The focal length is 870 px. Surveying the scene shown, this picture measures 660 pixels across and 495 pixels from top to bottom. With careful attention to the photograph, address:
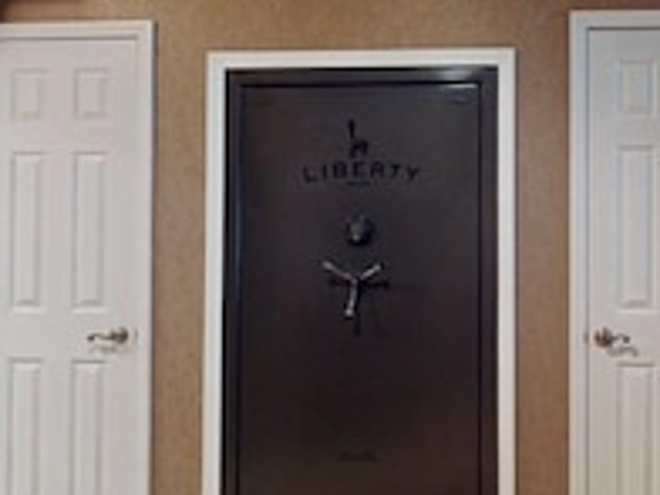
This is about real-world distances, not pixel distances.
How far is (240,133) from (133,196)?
47 centimetres

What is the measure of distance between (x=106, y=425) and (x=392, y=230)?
1.31 m

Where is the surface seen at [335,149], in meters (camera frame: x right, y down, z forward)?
(0.06, -0.37, 3.42)

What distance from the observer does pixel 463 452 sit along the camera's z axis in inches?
128

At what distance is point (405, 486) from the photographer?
10.9 feet

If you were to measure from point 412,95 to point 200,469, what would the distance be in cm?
161

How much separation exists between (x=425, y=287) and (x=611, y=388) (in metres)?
0.78

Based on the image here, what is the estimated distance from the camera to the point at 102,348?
3.72 m

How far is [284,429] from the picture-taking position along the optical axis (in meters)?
3.49

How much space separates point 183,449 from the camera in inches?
142

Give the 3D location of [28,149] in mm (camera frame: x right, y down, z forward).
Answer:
(-1055, -377, 3846)

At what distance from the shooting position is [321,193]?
3438 mm

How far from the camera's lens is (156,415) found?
3.64 meters

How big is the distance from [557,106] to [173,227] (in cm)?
153

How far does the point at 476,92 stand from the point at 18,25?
70.5 inches

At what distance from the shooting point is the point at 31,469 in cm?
382

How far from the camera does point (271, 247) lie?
11.5 feet

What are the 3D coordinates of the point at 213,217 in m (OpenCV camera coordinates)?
(-0.38, -0.12, 3.58)
